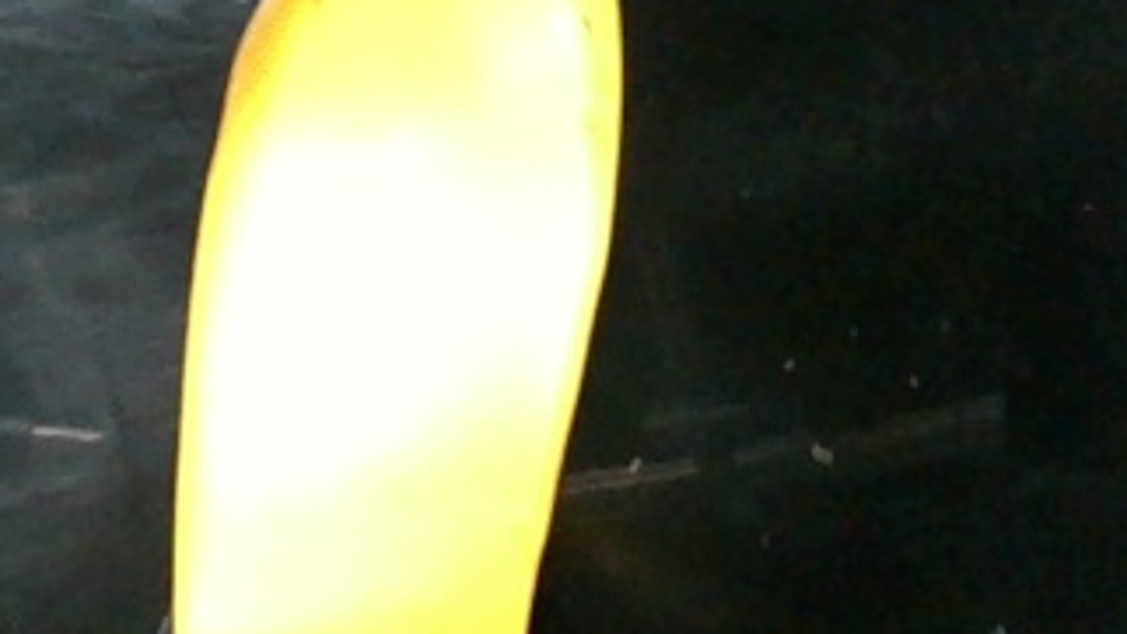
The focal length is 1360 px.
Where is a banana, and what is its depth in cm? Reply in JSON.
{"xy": [407, 218], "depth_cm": 10.9}
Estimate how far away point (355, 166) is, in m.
0.108
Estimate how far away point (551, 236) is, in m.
0.112
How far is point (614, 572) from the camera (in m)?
0.206
